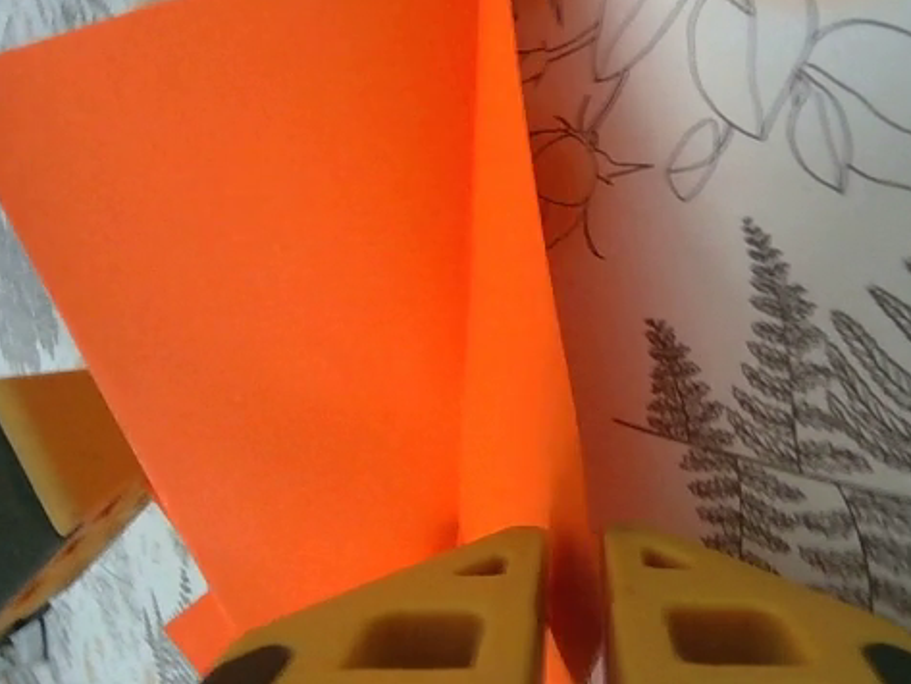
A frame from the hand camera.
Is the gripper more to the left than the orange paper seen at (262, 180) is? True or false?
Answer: false
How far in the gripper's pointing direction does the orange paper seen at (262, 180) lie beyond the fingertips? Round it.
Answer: About 4 cm, forward only.
